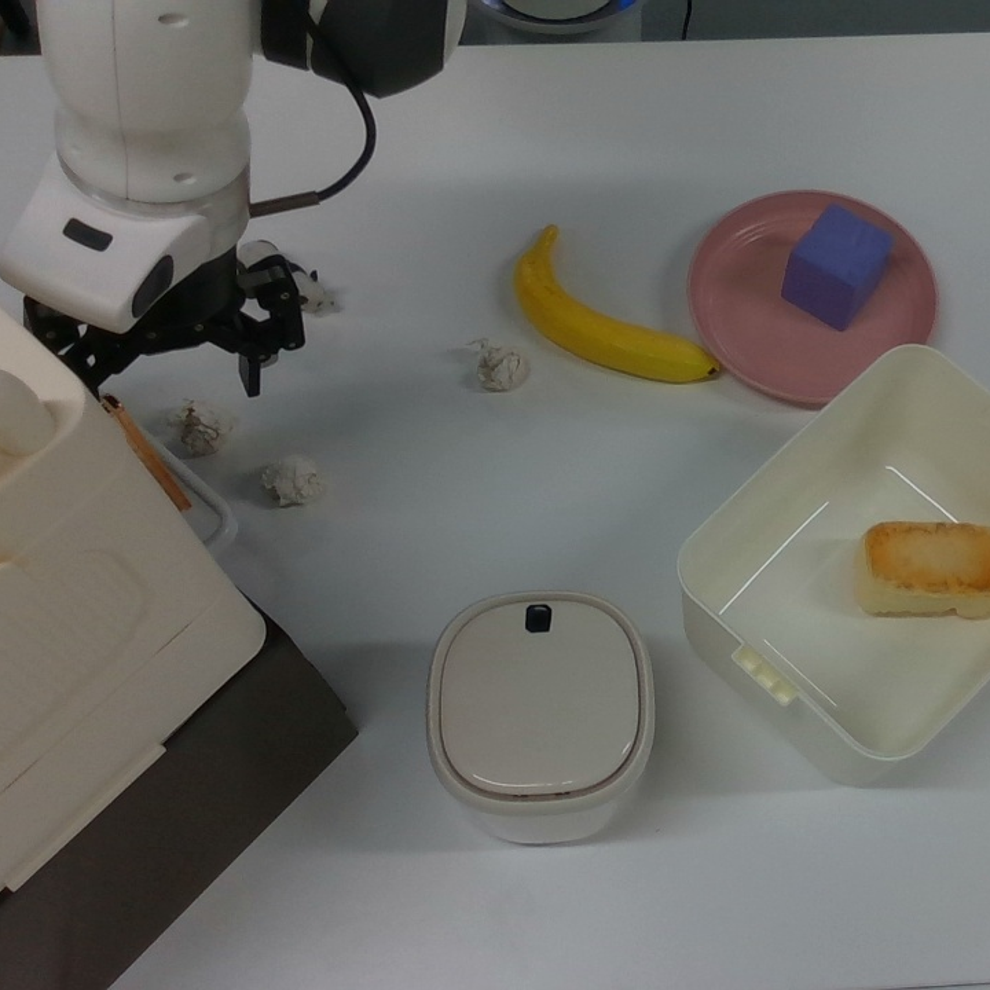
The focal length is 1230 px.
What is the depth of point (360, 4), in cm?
56.6
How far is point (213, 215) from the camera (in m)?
0.588
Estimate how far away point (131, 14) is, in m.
0.481
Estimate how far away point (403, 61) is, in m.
0.590
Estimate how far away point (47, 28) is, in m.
0.497
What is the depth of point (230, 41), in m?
0.517
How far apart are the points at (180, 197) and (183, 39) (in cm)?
8.8
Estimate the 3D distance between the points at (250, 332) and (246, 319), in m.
0.008
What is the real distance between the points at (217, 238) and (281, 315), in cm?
12.0
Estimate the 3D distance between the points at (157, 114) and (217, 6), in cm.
5.5
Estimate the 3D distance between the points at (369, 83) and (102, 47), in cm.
14.7
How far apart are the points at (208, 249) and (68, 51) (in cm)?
12.4
